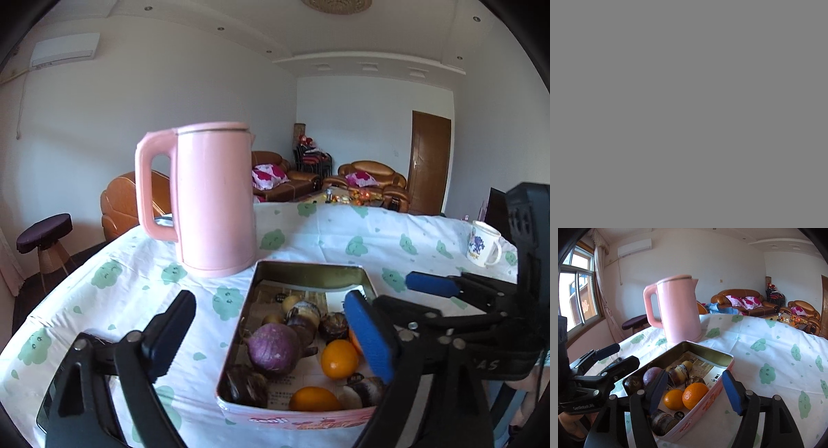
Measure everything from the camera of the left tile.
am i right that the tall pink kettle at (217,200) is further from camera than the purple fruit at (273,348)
yes
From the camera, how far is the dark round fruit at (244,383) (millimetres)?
around 126 mm
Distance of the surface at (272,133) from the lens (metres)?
around 3.745 m
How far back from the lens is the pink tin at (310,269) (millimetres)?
around 279 mm
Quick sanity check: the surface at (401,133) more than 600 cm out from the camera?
no
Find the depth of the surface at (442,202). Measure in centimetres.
around 316.0 cm
